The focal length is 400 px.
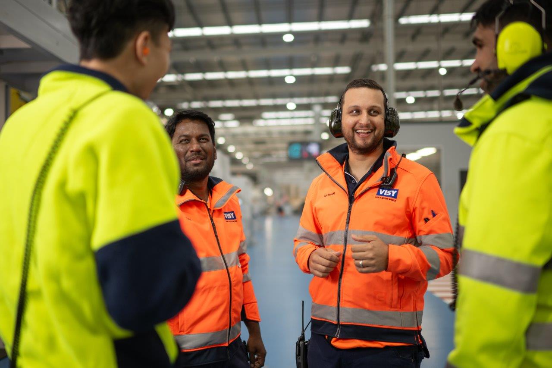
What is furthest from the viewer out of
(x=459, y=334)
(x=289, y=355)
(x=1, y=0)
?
(x=289, y=355)

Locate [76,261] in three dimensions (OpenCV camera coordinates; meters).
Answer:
(-0.38, 0.15, 0.78)

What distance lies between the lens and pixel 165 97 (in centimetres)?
1659

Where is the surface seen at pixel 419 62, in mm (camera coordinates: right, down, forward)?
(4759, -4024, 13359)

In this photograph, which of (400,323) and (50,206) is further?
(400,323)

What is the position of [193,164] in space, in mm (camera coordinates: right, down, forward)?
(-419, -101, 2059)

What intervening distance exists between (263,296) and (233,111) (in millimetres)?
14359

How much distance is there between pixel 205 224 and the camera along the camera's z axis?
6.41ft

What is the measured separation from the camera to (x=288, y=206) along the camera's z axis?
124 feet

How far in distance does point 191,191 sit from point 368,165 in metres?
0.92

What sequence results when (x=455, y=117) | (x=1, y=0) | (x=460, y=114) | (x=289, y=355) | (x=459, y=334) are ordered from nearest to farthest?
(x=459, y=334) → (x=1, y=0) → (x=289, y=355) → (x=460, y=114) → (x=455, y=117)

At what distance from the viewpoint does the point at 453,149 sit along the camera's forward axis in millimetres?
7305

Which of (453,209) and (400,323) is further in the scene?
(453,209)

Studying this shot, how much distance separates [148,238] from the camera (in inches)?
30.0

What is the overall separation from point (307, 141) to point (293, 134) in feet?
33.8

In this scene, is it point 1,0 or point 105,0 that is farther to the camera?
point 1,0

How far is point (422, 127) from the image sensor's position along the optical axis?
723cm

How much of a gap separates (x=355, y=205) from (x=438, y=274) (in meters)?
0.47

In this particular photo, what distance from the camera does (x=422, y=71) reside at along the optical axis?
14.8 m

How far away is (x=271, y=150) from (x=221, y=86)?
54.4 feet

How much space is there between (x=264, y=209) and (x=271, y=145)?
763 cm

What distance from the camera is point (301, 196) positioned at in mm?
38812

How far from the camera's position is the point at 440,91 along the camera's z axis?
10172mm
